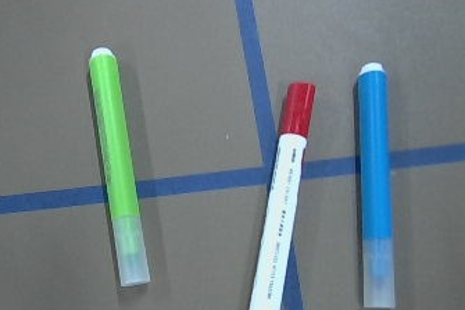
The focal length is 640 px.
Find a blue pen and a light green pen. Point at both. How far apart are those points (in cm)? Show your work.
Blue pen: pixel (374, 78), depth ~ 35.5 cm
Light green pen: pixel (102, 64), depth ~ 35.8 cm
Difference across the image ~ 15.0 cm
Depth difference = 35.8 - 35.5 = 0.3 cm
Distance = sqrt(difference across the image**2 + depth difference**2) = sqrt(15.0**2 + 0.3**2) = 15.0 cm
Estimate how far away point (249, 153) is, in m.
0.360
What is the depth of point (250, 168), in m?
0.357
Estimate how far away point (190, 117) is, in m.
0.365
